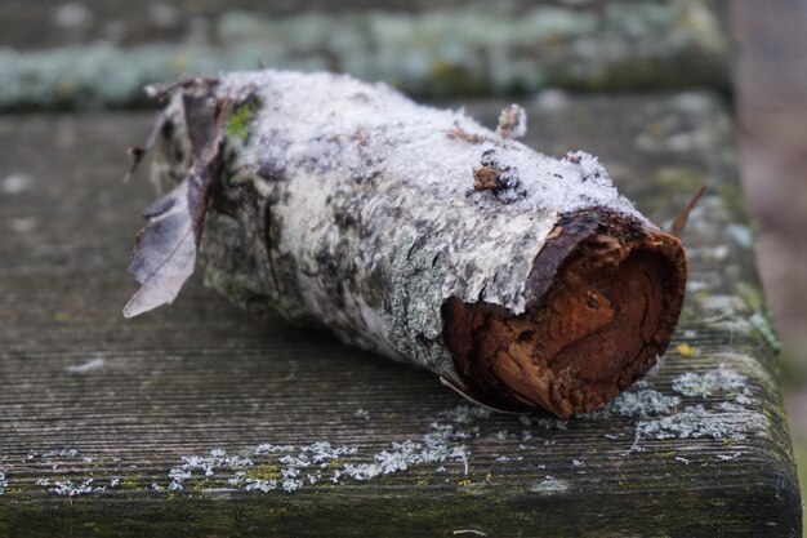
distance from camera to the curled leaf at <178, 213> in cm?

around 36.0 centimeters

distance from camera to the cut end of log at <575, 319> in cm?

around 31.1 centimeters

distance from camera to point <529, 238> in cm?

around 30.5 centimeters

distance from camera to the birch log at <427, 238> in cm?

around 32.2 centimeters

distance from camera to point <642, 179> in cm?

around 44.8 centimeters

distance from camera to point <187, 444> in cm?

around 33.0 centimeters

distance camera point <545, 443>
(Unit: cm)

around 31.9 centimeters

